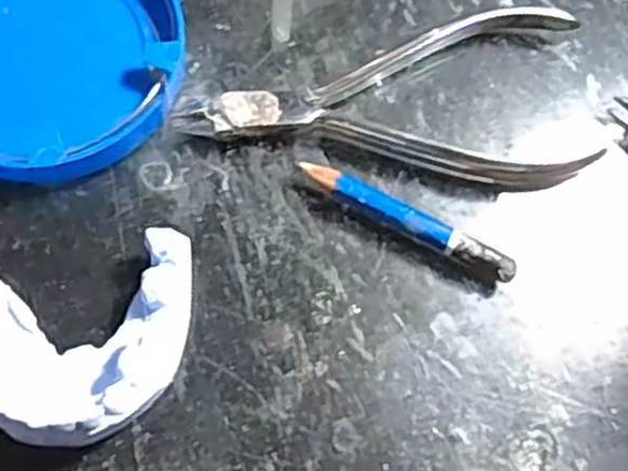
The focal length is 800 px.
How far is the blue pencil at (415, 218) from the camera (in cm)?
22.5
